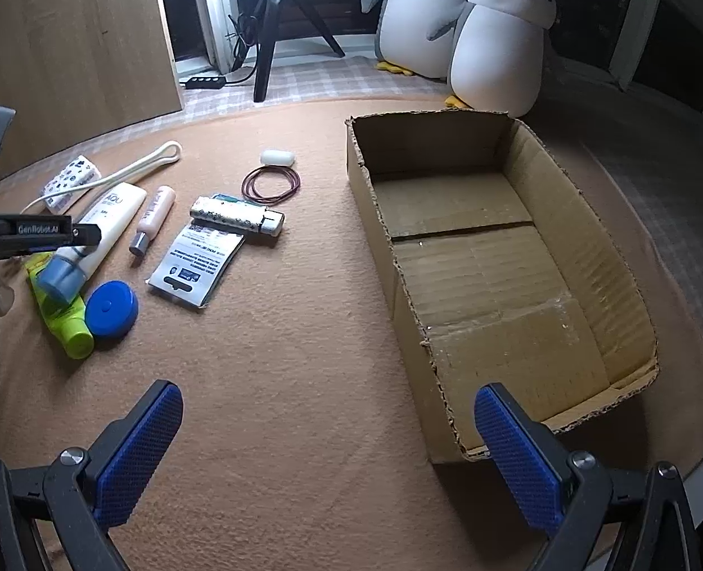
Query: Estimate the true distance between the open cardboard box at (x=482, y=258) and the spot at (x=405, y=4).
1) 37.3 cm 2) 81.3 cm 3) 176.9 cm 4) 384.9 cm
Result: 1
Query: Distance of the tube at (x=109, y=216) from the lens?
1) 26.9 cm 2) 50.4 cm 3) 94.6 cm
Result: 1
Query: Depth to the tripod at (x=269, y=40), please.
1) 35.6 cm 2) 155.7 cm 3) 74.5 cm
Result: 1
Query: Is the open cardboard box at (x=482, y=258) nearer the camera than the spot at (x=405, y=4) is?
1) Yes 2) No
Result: 1
